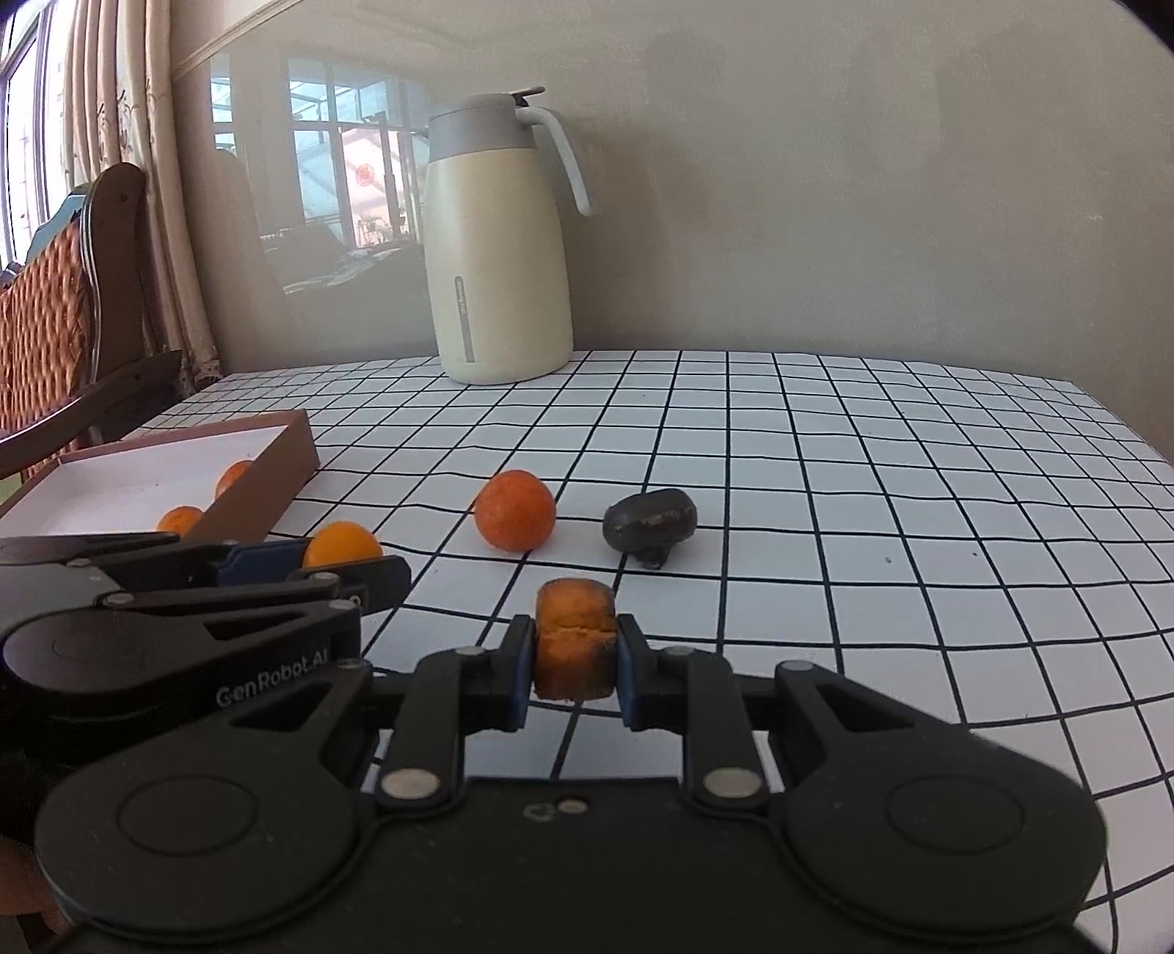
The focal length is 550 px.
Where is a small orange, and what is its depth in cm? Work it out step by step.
Pixel: (515, 505)
Opposite edges: (515, 470), (515, 552)
Span in the image = 552 − 470 = 82 px
Actual span ≈ 3.8 cm
Distance = focal length × actual span ÷ span in the image = 550 × 3.8 ÷ 82 = 25.5 cm
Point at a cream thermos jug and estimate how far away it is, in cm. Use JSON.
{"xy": [495, 260], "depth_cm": 43.6}
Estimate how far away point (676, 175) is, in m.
0.47
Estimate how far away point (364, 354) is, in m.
0.67
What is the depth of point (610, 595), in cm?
14.1
